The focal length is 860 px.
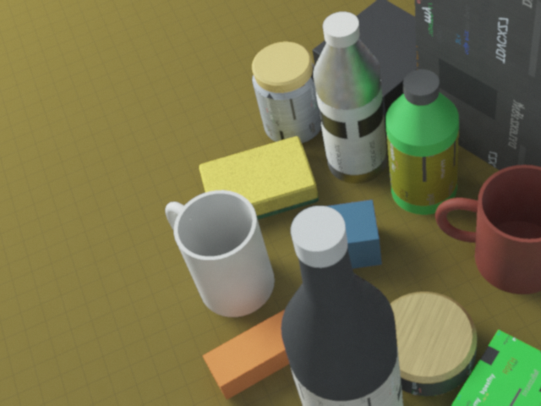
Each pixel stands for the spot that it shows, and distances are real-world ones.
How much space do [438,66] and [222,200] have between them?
240mm

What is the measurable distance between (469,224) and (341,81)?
0.189 m

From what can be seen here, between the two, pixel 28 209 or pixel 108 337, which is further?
pixel 28 209

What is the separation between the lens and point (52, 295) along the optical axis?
84.6 centimetres

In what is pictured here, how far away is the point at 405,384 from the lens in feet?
2.341

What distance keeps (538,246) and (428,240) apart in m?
0.132

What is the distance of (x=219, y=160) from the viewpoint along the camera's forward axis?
0.876 m

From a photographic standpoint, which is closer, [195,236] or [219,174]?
[195,236]

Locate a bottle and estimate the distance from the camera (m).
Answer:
(423, 145), 0.748 m

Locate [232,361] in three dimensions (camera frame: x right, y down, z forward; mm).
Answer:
(-32, 136, 742)

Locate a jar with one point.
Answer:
(286,91)

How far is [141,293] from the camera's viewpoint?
0.831 metres

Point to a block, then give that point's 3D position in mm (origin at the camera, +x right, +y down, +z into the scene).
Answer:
(248, 357), at (-19, 133, 742)

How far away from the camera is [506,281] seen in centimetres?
75.5

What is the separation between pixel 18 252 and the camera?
88.4cm

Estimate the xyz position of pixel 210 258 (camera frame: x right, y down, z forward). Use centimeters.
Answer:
(-5.0, 4.6, 72.0)

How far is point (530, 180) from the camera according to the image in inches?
29.67

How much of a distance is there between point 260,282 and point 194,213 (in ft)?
0.283

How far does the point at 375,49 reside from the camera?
878mm
